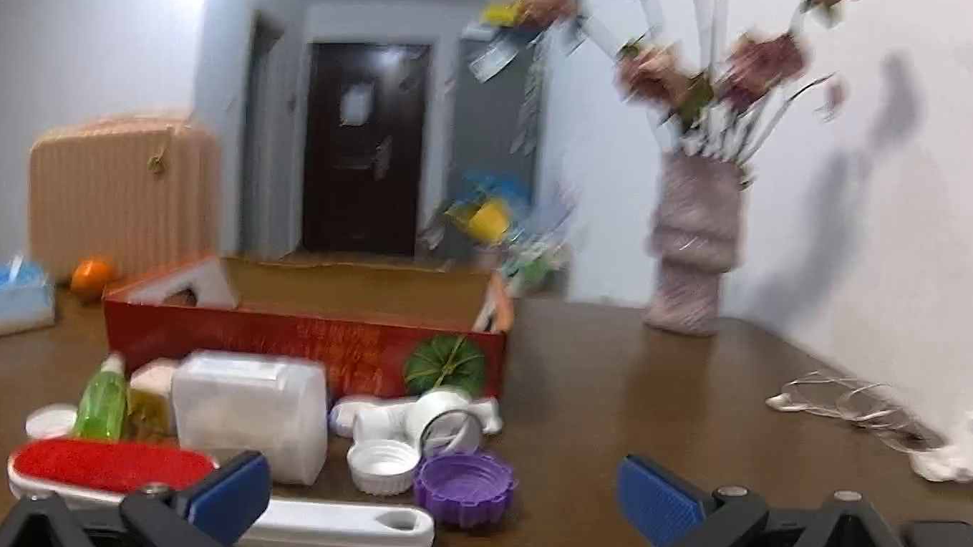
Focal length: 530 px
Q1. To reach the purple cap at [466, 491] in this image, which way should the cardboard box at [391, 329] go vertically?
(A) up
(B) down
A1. B

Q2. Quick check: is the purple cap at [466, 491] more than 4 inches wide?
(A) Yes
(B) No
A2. B

